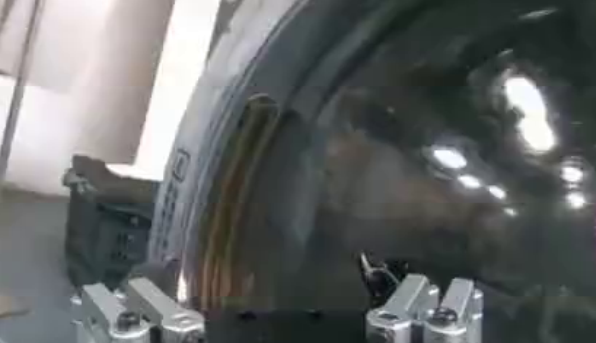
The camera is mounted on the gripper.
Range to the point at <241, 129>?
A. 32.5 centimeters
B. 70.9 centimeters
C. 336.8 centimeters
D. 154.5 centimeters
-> A.
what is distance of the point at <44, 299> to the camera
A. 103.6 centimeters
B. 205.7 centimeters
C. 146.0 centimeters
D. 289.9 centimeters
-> C.
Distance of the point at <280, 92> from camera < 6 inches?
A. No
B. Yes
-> A.
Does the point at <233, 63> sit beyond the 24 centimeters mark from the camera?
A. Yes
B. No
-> A.
